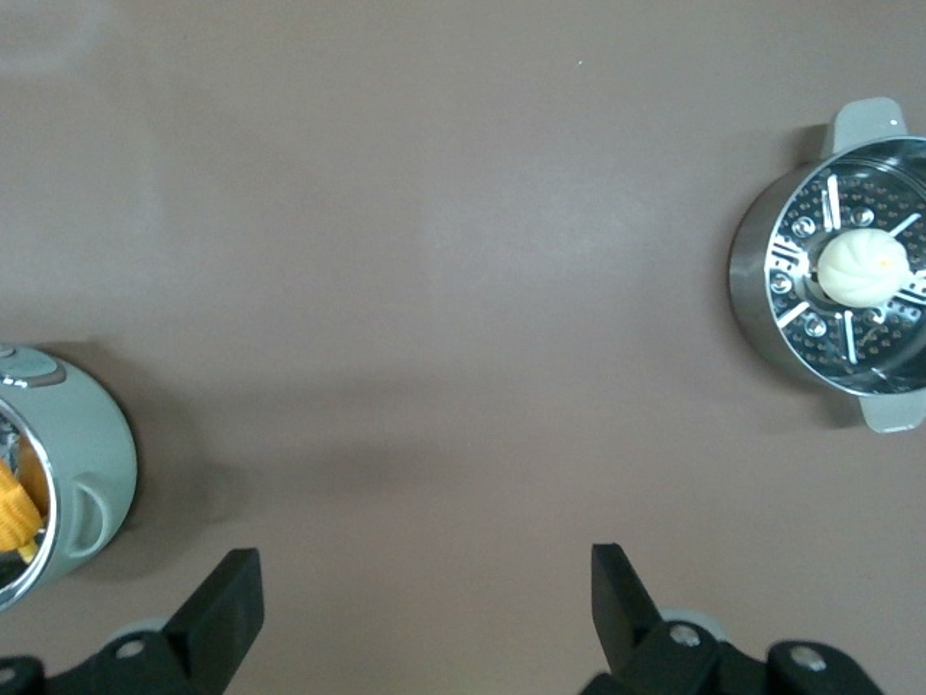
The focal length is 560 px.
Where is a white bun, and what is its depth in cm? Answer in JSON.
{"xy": [864, 265], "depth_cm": 53.7}
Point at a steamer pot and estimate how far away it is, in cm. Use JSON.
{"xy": [764, 275], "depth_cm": 50.9}
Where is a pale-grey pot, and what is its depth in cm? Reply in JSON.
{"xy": [64, 471], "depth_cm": 49.0}
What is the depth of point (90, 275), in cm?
59.4
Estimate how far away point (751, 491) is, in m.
0.605
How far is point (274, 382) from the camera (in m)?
0.603
